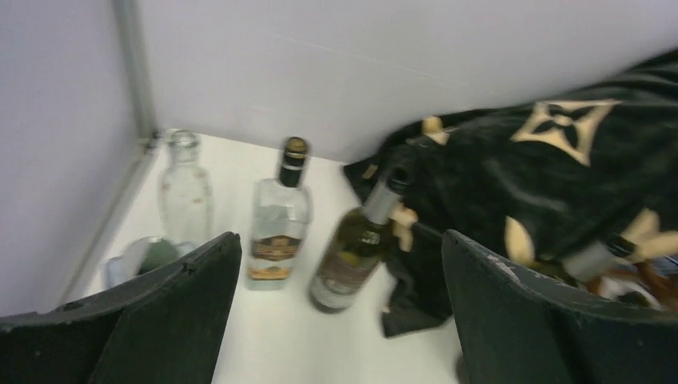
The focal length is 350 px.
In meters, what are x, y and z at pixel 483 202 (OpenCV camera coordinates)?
(0.207, 0.014, 0.515)

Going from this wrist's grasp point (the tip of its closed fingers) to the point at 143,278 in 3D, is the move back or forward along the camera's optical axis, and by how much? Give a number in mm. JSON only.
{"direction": "back", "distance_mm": 54}

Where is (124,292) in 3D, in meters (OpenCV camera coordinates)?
(-0.054, 0.024, 0.084)

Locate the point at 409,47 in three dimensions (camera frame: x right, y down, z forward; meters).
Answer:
(0.113, -0.252, 0.597)

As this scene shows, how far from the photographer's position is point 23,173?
38.3 centimetres

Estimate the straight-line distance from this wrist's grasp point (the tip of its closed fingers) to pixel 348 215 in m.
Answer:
0.269

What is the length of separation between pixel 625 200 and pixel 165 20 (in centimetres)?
74.3

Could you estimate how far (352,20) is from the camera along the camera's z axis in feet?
1.836

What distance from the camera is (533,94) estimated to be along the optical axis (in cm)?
67.3

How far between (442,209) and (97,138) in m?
0.551

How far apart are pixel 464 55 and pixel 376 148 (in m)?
0.255

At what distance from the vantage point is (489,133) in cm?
57.9

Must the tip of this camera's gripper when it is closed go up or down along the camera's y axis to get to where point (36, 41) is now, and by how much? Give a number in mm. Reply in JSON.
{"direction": "up", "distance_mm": 181}

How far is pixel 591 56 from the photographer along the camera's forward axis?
2.025ft

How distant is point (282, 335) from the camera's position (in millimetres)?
498

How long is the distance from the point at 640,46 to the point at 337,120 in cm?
56.0

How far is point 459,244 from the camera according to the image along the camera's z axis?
0.125m

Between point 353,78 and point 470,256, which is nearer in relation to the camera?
point 470,256

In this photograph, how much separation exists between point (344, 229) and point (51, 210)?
38.3 cm

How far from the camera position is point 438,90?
660 mm

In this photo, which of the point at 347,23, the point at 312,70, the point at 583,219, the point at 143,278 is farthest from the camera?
the point at 312,70

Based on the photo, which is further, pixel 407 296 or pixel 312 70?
pixel 312 70

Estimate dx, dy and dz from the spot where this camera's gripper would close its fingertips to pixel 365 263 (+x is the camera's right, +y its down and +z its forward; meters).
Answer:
(0.027, 0.066, 0.266)

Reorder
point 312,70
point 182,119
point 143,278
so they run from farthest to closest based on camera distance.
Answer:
point 182,119
point 312,70
point 143,278

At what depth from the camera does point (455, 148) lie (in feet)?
1.885

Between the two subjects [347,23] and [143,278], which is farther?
[347,23]

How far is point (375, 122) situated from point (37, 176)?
54.1cm
